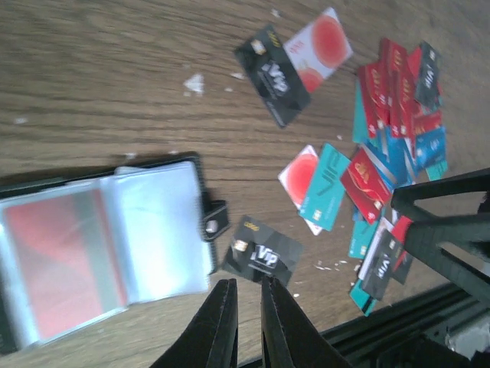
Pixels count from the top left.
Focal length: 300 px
<question>From the camera's view, does the red VIP card near (364, 185) sit to the right or to the left of the black VIP card near (262, 57)?</question>
<answer>right</answer>
<question>The red circle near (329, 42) won't move. To reach it, does the teal card near (320, 206) go up or down in the image?</question>
<answer>up</answer>
<question>Measured from the camera's view, what's the offset of the red VIP card near (364, 185) from the teal card near (320, 206) in left/right, up/down and forward/back? [cm]</question>
<answer>right by 6.3, up by 2.3, forward by 3.6</answer>
<question>Does the red circle need to be pushed right or left to be horizontally centred in the photo?</question>
<answer>left</answer>
<question>Toward the black VIP card near (262, 57) in the image: is the teal card near (320, 206) moved up or down?</question>
<answer>up</answer>
